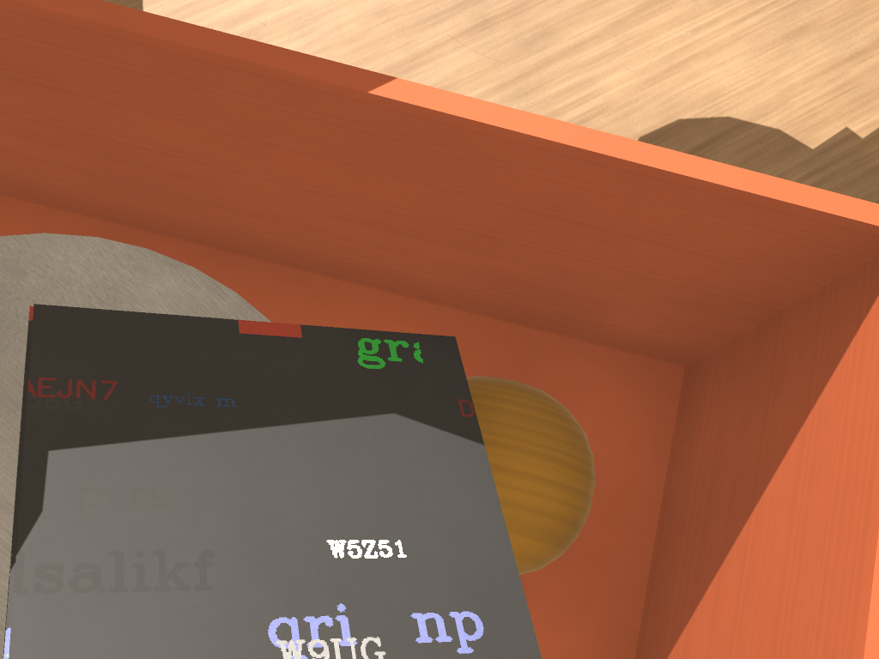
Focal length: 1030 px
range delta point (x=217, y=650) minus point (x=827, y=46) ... -223 mm
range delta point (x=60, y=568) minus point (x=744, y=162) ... -205 mm
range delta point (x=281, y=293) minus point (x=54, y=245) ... 73 mm
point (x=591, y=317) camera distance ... 380 mm
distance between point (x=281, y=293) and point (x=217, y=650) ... 190 mm
